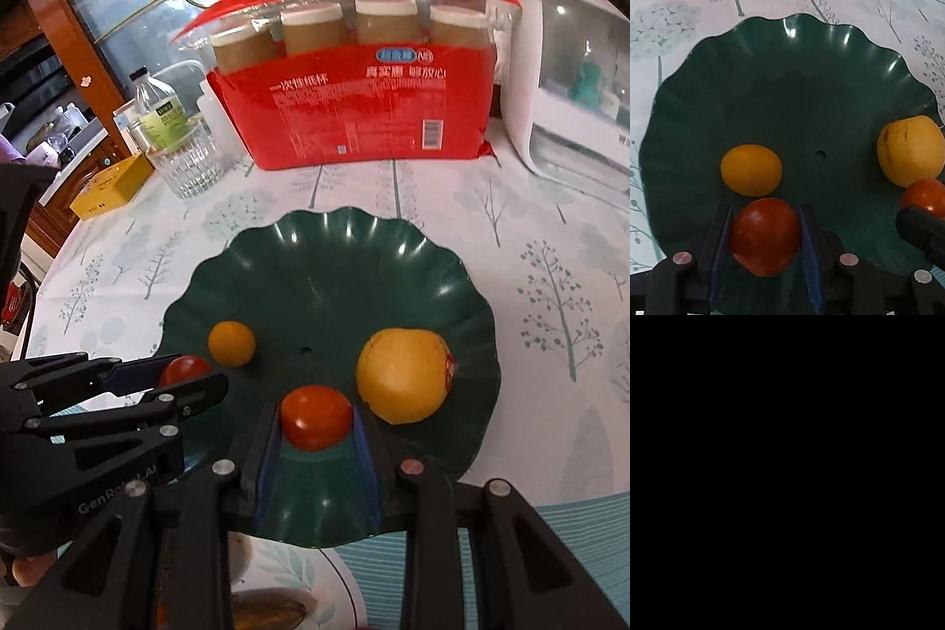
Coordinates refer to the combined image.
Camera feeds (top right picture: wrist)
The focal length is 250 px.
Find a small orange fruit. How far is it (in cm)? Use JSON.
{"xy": [751, 168], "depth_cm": 14.1}
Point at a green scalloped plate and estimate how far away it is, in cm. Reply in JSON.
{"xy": [803, 101], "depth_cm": 18.6}
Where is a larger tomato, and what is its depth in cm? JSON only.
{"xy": [765, 242], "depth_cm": 10.2}
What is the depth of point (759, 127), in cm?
17.6
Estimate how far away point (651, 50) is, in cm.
19.7
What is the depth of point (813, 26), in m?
0.193
